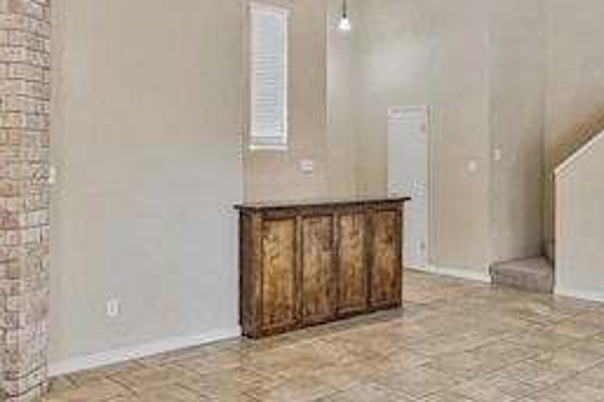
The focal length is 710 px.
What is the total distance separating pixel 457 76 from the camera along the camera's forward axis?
7778 millimetres

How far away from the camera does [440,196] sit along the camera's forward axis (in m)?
8.11

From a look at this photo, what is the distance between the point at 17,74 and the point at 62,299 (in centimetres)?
147

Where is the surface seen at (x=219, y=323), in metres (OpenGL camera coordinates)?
(-0.56, -0.91, -5.72)

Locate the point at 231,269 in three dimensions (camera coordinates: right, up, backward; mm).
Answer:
(-483, -508, -5758)

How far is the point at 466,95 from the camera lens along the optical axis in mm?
7684

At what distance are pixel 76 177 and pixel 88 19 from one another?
3.32 ft

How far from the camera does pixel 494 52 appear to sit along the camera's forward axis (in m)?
7.44

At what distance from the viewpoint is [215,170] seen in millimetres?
5574

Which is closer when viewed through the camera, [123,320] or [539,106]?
[123,320]

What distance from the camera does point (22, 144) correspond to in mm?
4465

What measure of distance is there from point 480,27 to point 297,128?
232cm

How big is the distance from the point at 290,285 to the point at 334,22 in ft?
14.8

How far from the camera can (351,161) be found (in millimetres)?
9370

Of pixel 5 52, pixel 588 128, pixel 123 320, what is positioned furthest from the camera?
pixel 588 128

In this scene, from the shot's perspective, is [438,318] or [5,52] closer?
[5,52]

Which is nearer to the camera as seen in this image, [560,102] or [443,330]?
[443,330]

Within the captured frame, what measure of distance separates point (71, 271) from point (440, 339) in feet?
8.49

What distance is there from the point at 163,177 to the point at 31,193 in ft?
3.20

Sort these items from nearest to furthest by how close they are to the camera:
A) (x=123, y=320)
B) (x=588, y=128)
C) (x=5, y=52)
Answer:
1. (x=5, y=52)
2. (x=123, y=320)
3. (x=588, y=128)

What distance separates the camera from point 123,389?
4.71 meters

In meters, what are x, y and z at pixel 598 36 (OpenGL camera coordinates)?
(3.25, 1.81, -7.24)

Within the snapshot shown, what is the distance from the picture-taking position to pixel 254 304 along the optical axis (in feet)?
18.6
